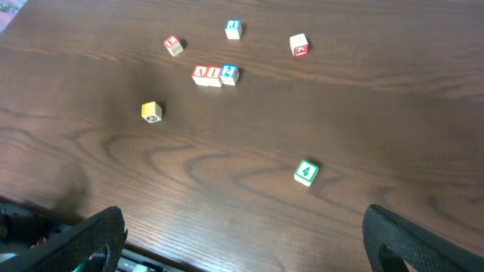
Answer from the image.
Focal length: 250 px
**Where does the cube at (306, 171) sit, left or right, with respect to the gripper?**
right

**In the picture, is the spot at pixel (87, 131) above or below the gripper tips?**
above

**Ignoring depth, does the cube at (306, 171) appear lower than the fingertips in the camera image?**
no

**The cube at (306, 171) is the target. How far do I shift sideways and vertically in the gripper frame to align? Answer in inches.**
4.2 inches to the right and 5.7 inches down

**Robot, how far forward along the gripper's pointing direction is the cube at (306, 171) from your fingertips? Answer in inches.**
10.4 inches

